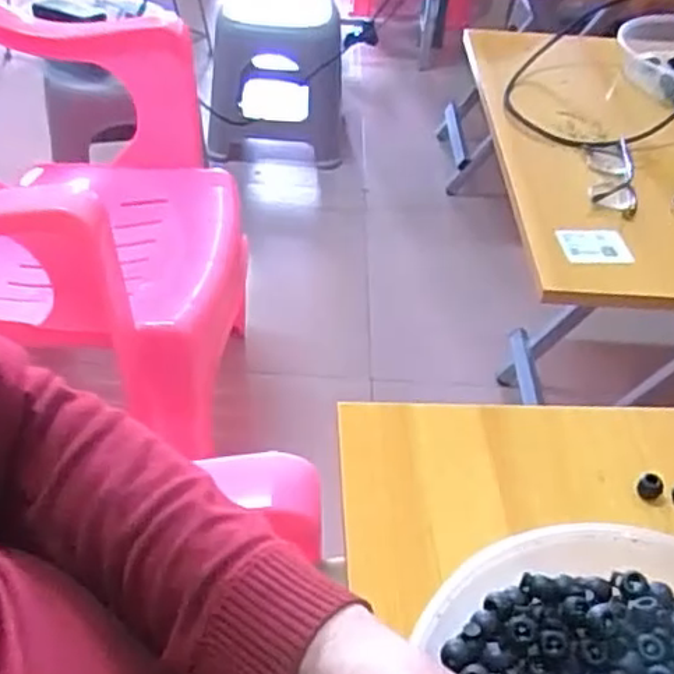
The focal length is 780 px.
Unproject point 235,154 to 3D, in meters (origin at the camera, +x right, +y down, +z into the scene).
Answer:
(-0.237, -0.426, 1.827)

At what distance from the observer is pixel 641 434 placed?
515mm

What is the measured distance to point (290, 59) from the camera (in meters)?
1.819

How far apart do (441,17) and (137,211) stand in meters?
1.490

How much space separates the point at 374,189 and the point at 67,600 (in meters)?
1.512

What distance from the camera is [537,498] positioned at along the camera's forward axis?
490 mm

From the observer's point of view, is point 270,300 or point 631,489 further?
point 270,300

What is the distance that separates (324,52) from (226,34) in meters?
0.217

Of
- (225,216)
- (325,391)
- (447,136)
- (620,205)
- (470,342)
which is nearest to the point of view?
(620,205)

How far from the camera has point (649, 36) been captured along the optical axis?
106.5 cm

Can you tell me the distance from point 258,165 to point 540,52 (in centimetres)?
87.0

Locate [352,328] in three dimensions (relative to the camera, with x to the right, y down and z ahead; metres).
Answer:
(0.032, -0.017, 1.602)

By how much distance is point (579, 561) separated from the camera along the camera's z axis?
41.8cm

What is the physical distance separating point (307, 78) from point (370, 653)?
172.4cm

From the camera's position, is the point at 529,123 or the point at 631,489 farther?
the point at 529,123

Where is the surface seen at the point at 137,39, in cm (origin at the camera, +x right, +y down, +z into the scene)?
(-25.8, -38.3, 101.5)

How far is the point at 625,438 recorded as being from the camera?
513 mm

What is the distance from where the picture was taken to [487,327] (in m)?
1.537

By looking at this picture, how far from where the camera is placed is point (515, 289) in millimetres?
1550

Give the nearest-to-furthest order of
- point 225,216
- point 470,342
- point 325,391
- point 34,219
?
point 34,219 → point 225,216 → point 325,391 → point 470,342

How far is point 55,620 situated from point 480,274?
1.378 metres

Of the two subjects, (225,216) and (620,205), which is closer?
(620,205)

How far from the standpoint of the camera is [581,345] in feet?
4.603
